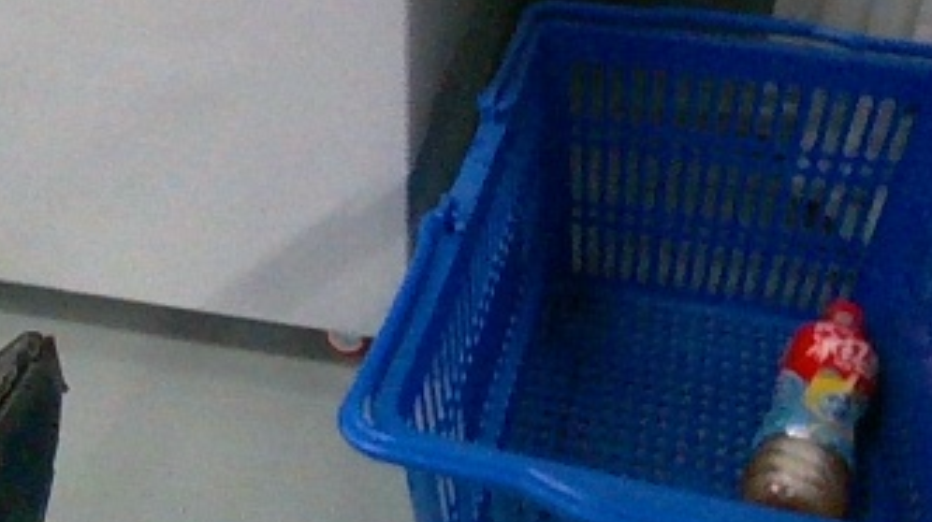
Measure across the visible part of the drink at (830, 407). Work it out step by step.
Actual size ≈ 5.6 cm
Opposite edges: (775, 395), (863, 415)
Apparent size = √((863 - 775)² + (415 - 395)²) = 90 px
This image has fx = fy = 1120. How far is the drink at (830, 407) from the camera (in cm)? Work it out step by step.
Distance from the camera = focal length · actual size / apparent size = 1120 · 5.6 / 90 = 69.7 cm
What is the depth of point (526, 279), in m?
0.783
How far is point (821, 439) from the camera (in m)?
0.696
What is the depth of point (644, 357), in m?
0.839
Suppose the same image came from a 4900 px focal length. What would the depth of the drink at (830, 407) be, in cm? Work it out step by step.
Distance from the camera = focal length · actual size / apparent size = 4900 · 5.6 / 90 = 304.9 cm
